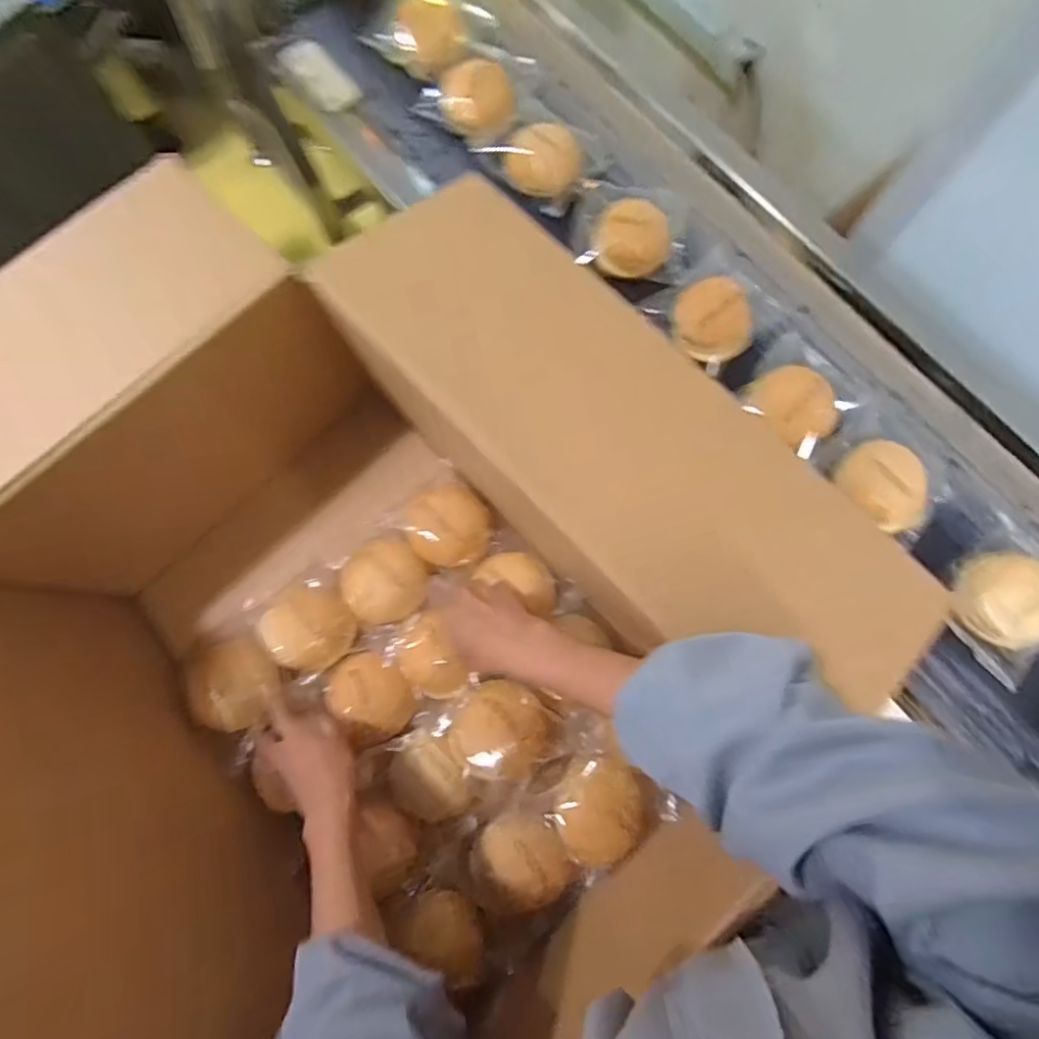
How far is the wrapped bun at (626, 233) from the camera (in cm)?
70.7
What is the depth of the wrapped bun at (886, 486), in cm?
63.3
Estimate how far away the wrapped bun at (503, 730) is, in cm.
57.5
